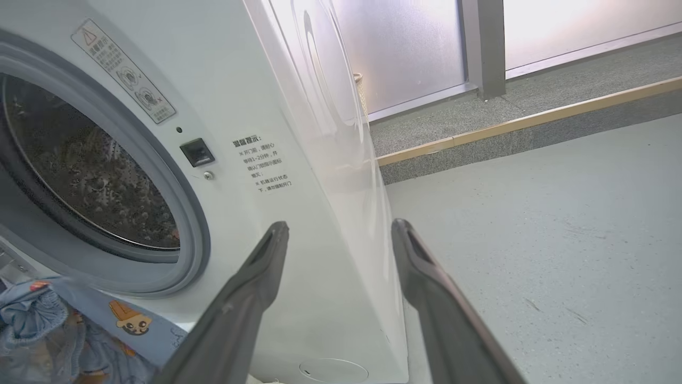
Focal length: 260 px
which nearer the point at (58,21) or the point at (391,158) ... The point at (58,21).
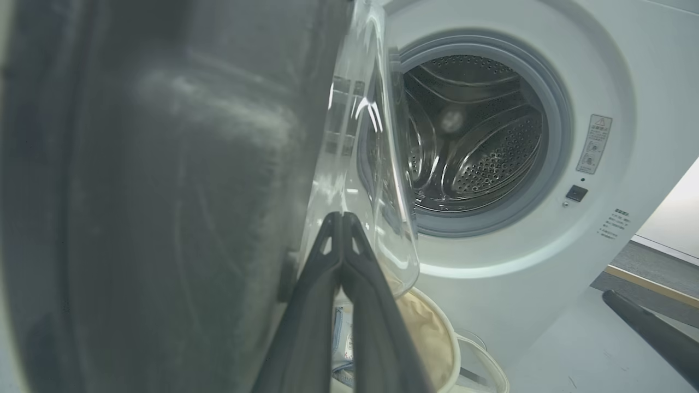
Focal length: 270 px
which nearer the point at (603,283) or the point at (502,345) ... The point at (502,345).
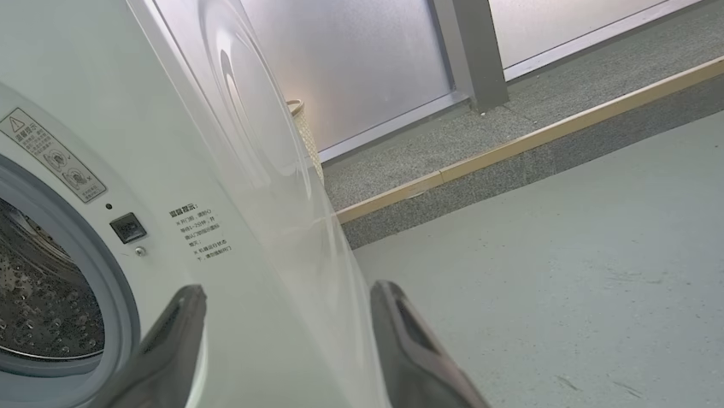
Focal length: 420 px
which nearer the point at (412,401) or the point at (624,340) ... The point at (412,401).
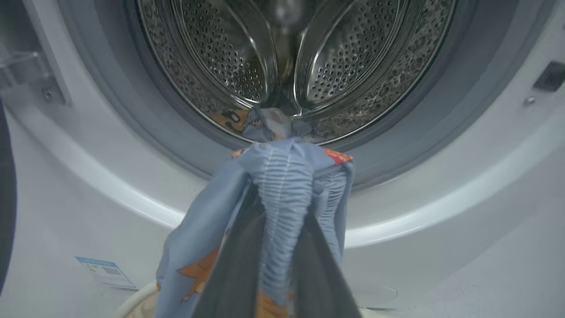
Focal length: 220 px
which nearer the point at (130,77) or the point at (119,214) ... The point at (130,77).
